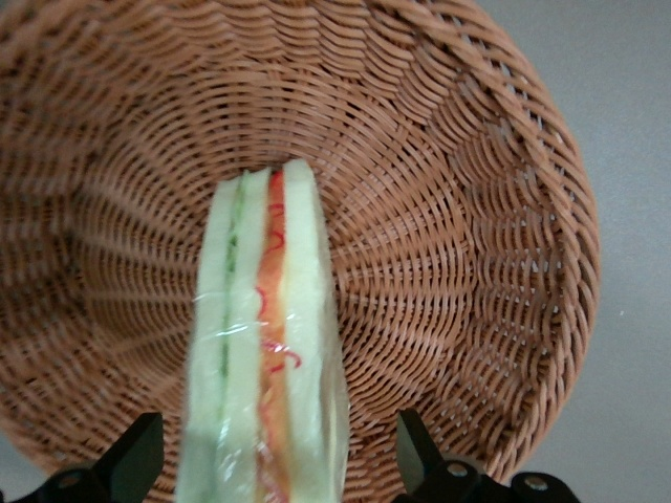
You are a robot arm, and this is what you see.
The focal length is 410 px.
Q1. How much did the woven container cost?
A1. The photo doesn't show what it cost, so I can't tell.

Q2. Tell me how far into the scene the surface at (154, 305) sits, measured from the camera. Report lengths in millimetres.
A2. 219

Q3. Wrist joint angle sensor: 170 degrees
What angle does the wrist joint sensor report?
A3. The wrist joint sensor reports 170 degrees.

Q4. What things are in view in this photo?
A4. A wrapped sandwich, a round wicker basket, a grey surface and two black gripper fingers are in view.

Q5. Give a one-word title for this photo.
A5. Sandwich

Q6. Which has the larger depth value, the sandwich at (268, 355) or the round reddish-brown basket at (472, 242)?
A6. round reddish-brown basket

